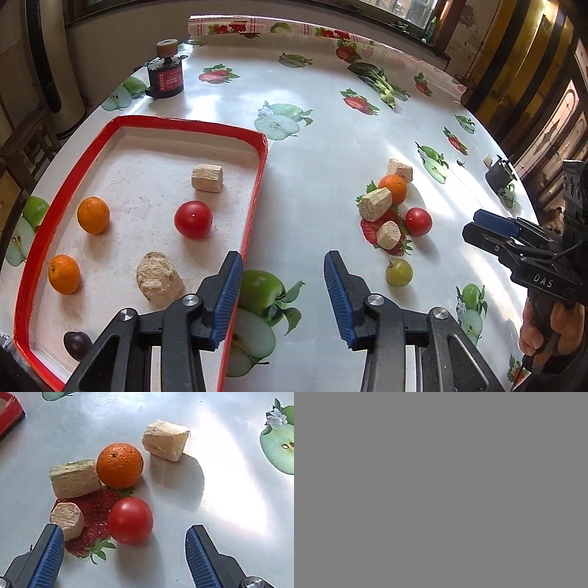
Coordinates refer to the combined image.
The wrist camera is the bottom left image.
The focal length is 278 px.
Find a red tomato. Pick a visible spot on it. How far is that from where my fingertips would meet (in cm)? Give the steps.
Where the fingertips would meet: at (125, 535), depth ≈ 12.9 cm
Red tomato: at (130, 521), depth ≈ 17.7 cm
Forward = object depth − fingertip depth = 17.7 − 12.9 = 4.8 cm
Right of the fingertips ≈ 0.4 cm
Down from the fingertips ≈ 0.4 cm
Straight-line distance = √(forward² + right² + down²) = √(4.8² + 0.4² + 0.4²) = 4.8 cm
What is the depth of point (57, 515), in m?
0.20
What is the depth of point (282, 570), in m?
0.15
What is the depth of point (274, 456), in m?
0.21
